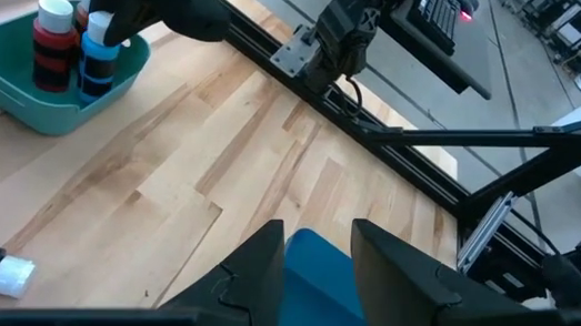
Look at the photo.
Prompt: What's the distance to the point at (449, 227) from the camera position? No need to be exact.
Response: Approx. 63 centimetres.

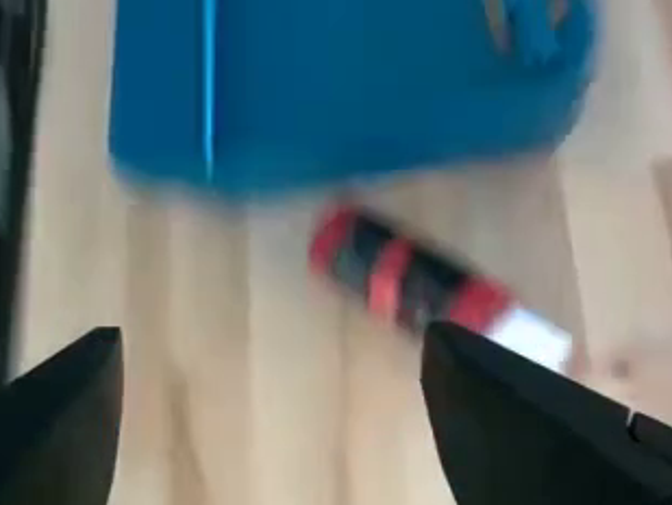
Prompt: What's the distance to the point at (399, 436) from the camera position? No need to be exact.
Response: Approx. 28 centimetres.

